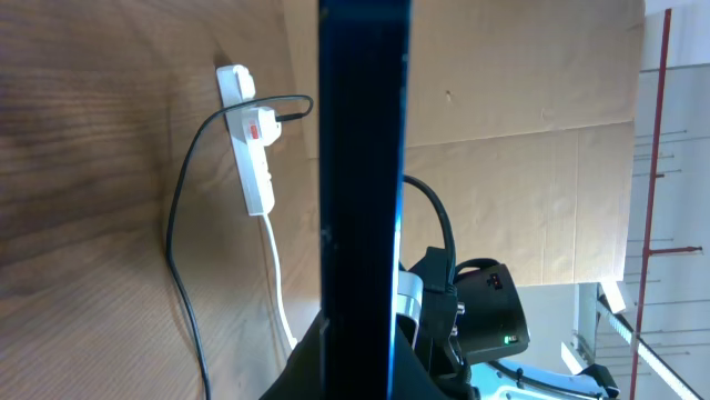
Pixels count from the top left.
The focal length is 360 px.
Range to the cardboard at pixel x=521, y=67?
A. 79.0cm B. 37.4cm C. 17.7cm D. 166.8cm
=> A.
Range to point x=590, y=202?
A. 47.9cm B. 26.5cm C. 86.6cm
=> C.
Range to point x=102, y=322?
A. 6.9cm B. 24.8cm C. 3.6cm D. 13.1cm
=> B.
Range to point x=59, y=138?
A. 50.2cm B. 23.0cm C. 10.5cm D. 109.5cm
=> B.
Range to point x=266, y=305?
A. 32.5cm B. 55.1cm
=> B.
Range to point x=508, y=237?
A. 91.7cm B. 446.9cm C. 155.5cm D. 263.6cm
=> A.
